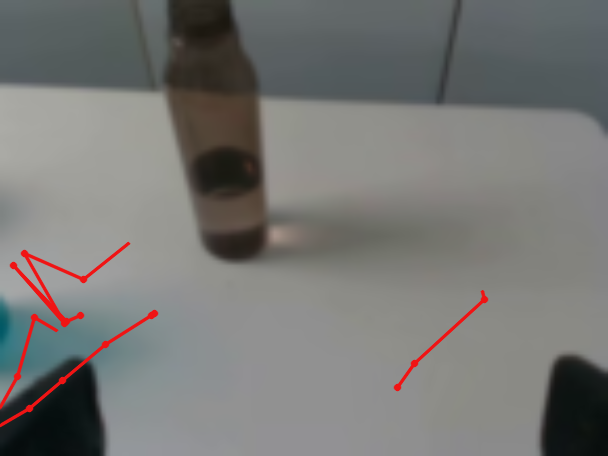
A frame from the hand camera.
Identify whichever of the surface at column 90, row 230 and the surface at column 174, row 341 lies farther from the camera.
the surface at column 90, row 230
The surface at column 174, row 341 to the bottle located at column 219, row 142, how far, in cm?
approx. 15.0 cm
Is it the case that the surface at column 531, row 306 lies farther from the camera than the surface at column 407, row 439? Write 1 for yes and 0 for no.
1
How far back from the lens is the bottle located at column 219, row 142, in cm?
approx. 32.7 cm
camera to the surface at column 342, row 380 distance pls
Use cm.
approx. 33.7 cm
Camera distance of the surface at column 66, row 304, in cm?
approx. 37.1 cm
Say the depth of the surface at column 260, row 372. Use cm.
approx. 33.9 cm
